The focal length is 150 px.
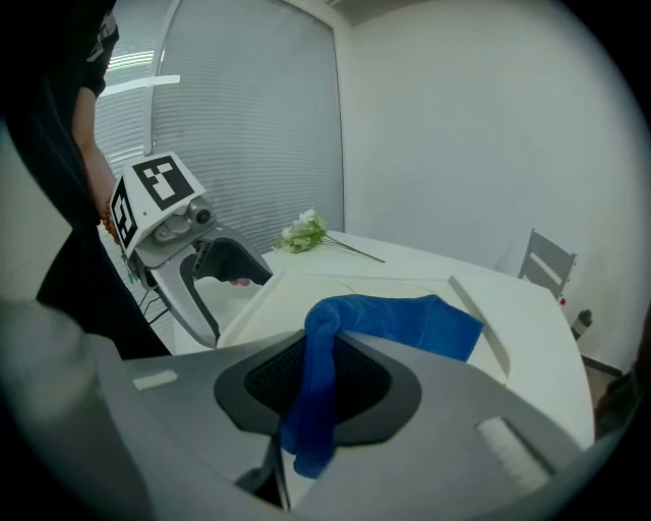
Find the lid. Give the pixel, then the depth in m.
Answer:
(296, 295), 0.173 m

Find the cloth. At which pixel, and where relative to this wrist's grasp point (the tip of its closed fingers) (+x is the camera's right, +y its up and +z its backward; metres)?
(396,321), offset (0.066, 0.000, -0.007)

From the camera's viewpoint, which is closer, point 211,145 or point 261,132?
point 211,145

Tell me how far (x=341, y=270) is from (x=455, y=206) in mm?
948

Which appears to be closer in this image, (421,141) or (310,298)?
(310,298)

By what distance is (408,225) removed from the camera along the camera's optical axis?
3.147 feet

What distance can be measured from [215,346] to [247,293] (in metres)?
0.195

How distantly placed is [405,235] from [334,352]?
107.8cm

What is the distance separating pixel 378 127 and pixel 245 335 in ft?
4.056

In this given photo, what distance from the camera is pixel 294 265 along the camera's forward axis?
403 millimetres

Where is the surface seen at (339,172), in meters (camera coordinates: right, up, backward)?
(0.109, 0.602, -1.014)

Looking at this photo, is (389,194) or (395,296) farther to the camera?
(389,194)

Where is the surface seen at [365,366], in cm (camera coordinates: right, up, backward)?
(2.1, -5.6, -6.7)

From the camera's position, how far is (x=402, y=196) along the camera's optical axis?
3.005 ft

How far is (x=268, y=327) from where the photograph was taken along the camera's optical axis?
0.443 feet

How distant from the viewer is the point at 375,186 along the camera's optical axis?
0.974 meters

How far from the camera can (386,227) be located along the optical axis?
1039mm

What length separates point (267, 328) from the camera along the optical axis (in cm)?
13.4

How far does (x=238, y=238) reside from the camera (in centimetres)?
19.3
